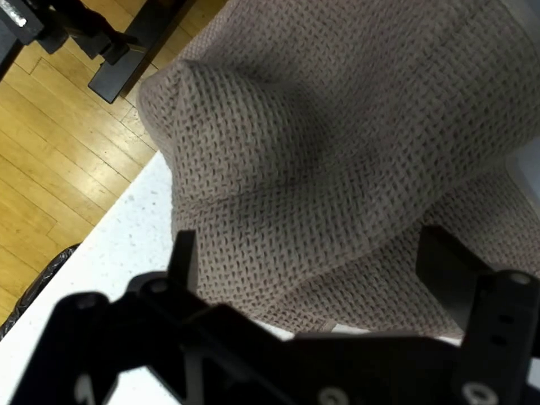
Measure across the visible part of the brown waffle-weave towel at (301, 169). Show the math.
Actual size ≈ 20.3 cm
Opposite edges: (170, 169), (518, 169)
Apparent size = 518 − 170 = 348 px
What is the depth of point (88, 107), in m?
1.079
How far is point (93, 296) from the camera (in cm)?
11.0
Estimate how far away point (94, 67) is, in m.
1.048
